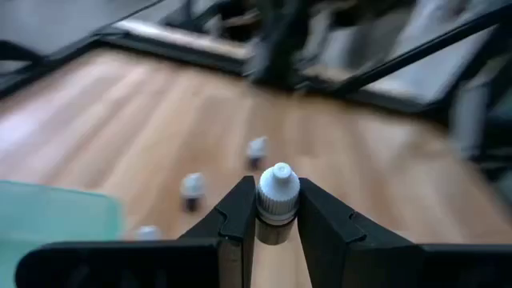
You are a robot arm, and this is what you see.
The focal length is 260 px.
Between the small bottle at column 193, row 184 and the white cap at column 280, row 184, the one more in the foreground is the white cap.
A grasp on the small bottle at column 193, row 184 requires a jaw opening of about 0.023 m.
